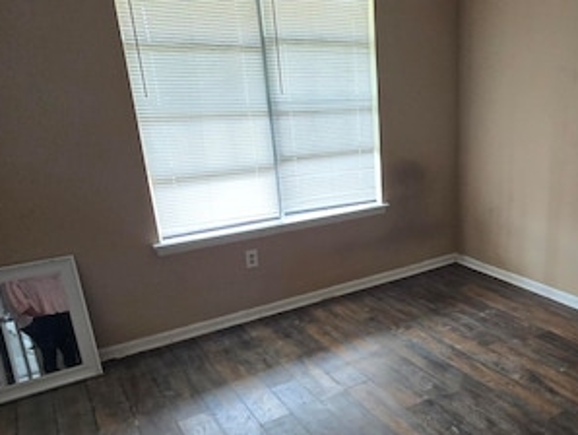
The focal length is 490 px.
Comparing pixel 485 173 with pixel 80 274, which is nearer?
pixel 80 274

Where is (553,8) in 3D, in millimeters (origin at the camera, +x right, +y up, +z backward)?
(1725, 1349, -3011)

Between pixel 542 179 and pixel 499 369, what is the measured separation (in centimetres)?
153

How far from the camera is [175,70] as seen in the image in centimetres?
313

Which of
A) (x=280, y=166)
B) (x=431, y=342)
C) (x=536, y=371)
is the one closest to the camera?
(x=536, y=371)

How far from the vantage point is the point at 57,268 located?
2.99m

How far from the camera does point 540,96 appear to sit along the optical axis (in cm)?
320

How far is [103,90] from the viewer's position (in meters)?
3.00

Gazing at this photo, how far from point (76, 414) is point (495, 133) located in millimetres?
3242

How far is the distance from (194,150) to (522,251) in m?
2.43

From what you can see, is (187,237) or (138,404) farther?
(187,237)

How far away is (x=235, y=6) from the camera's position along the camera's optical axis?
3219 mm

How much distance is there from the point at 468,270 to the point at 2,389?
3205mm

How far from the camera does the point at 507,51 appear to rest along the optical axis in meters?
3.43

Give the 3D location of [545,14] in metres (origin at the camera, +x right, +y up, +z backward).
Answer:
(1.70, 1.33, -3.07)

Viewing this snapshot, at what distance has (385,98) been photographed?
3708 mm

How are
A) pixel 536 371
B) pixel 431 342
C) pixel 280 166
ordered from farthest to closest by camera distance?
1. pixel 280 166
2. pixel 431 342
3. pixel 536 371

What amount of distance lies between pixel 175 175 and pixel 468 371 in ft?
6.81

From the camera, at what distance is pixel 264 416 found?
95.0 inches

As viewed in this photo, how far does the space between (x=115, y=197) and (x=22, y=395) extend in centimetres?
114

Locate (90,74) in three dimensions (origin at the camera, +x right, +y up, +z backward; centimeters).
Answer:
(-96, 71, -297)

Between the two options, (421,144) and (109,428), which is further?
(421,144)

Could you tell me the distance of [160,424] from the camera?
98.1 inches
